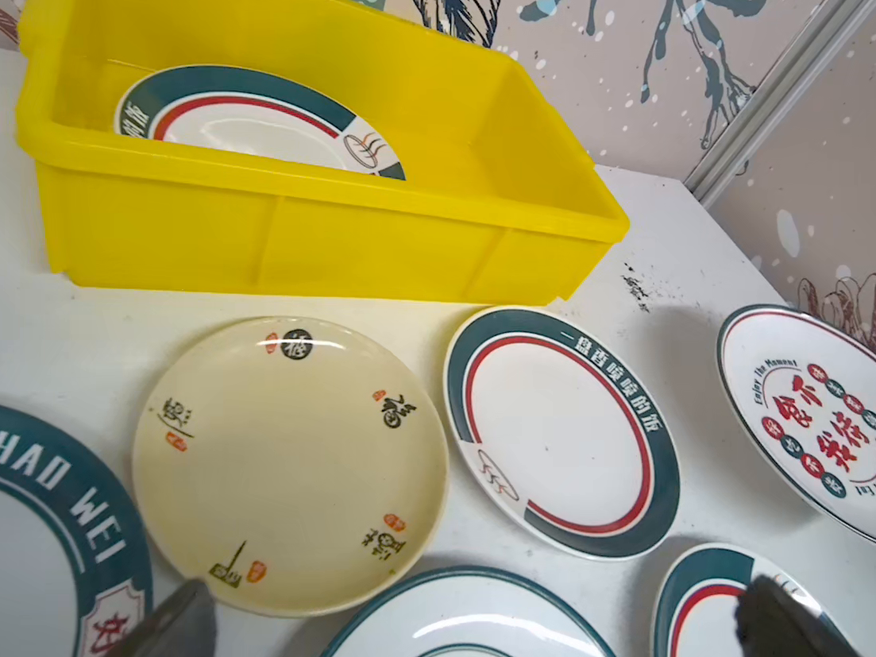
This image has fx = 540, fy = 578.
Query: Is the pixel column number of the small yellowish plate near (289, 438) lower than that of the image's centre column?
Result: Yes
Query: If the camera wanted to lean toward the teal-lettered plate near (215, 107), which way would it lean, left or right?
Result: Left
